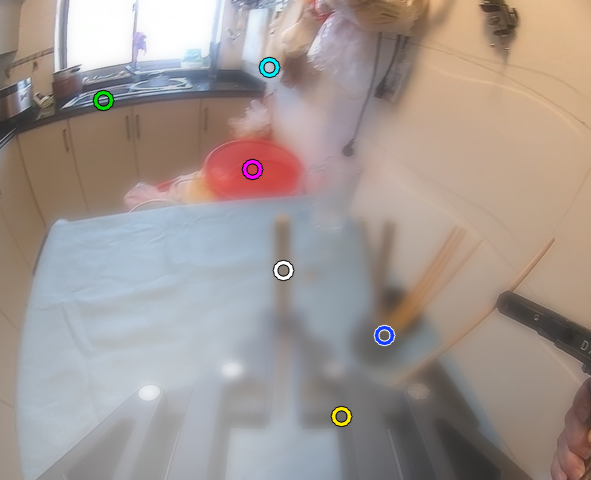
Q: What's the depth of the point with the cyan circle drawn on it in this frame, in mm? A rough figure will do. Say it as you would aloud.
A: one thousand one hundred ninety-six millimetres
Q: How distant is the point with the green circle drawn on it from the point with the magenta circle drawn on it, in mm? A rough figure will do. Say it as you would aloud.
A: nine hundred twenty-seven millimetres
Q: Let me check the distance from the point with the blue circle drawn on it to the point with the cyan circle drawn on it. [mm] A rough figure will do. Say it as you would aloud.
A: one thousand three hundred seventy millimetres
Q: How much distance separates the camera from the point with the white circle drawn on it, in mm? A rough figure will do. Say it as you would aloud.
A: one hundred three millimetres
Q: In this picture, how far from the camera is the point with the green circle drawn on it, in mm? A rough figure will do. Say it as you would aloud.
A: nine hundred eighty millimetres
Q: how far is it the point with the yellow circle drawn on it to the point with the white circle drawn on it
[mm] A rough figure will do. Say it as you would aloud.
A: fifty-eight millimetres
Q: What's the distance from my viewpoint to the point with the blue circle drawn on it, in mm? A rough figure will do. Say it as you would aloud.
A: three hundred eleven millimetres
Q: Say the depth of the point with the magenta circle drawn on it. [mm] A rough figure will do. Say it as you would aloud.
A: one thousand two millimetres
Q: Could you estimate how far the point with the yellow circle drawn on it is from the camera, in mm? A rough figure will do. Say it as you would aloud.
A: sixty-three millimetres
